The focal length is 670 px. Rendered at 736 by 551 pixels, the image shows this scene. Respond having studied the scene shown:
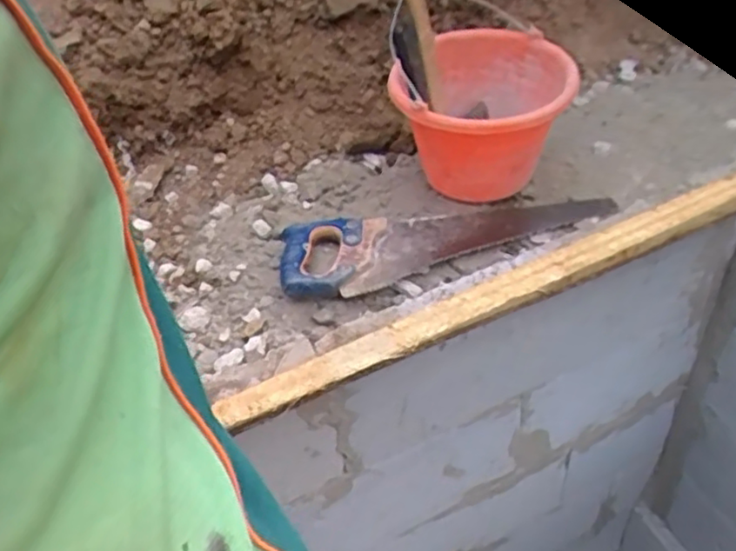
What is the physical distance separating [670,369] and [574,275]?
1.500ft

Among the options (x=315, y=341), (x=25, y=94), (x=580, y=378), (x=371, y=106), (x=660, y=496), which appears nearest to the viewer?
(x=25, y=94)

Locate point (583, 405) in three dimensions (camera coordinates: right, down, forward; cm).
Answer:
(33.5, 20.2, 104.3)

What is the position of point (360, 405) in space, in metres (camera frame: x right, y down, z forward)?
(-0.009, 0.155, 0.797)

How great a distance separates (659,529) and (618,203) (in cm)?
81.2

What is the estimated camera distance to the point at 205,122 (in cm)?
102.2

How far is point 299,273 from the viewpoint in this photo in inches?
32.04

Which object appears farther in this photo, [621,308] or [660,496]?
[660,496]

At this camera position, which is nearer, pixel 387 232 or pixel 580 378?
pixel 387 232

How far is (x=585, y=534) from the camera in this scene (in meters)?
1.40

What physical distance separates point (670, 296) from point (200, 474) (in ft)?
2.96

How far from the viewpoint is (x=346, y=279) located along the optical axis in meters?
0.82

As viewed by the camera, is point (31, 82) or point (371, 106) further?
point (371, 106)

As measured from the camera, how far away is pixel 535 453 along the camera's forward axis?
1.05 metres

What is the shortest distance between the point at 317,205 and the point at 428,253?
18.8cm

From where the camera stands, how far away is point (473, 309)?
720 millimetres

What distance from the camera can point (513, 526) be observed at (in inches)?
47.05

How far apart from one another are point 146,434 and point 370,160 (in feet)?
2.84

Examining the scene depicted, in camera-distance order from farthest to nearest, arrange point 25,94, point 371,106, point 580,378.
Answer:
point 371,106, point 580,378, point 25,94

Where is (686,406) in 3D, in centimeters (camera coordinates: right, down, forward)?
(56.6, 23.2, 119.0)

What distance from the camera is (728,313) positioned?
3.364ft

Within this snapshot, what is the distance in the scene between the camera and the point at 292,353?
2.533 ft

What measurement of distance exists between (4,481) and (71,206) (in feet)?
0.23
